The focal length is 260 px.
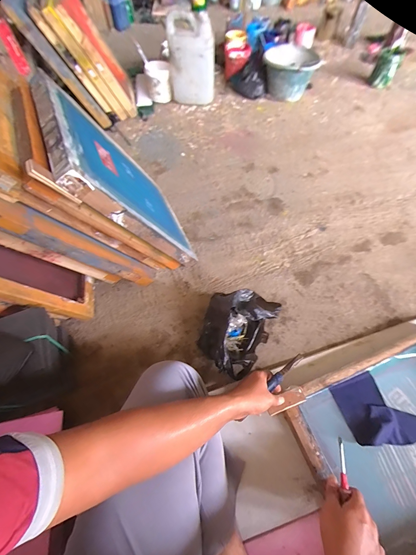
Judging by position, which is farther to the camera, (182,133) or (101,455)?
(182,133)

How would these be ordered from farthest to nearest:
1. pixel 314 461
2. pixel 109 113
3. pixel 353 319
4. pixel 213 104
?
pixel 213 104 → pixel 109 113 → pixel 353 319 → pixel 314 461

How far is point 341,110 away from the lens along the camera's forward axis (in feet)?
3.80

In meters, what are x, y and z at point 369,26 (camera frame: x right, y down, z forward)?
(0.930, -1.447, 1.475)

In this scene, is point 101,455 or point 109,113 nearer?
point 101,455

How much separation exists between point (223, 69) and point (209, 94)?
0.29 m

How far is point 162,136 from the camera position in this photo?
3.546 feet

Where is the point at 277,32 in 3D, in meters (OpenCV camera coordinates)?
(0.353, -1.241, 1.300)

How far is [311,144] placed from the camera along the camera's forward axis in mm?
1049

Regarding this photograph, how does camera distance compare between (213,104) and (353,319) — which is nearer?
(353,319)

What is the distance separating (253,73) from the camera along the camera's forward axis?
1.15 metres

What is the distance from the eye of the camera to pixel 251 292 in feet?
2.11

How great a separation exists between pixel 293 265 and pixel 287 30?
1348 millimetres

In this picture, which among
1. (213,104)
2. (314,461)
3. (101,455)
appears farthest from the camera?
(213,104)

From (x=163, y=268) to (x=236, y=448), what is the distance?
0.51 m

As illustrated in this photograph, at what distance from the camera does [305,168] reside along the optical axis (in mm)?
992

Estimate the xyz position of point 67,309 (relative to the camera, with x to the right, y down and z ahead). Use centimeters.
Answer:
(-35.0, 7.9, 63.8)

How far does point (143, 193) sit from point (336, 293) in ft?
2.01

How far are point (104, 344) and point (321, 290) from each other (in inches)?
24.67

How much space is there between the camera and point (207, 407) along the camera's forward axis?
0.45 metres

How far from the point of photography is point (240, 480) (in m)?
0.53

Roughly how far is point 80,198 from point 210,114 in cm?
95.7

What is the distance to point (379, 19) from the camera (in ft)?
4.85
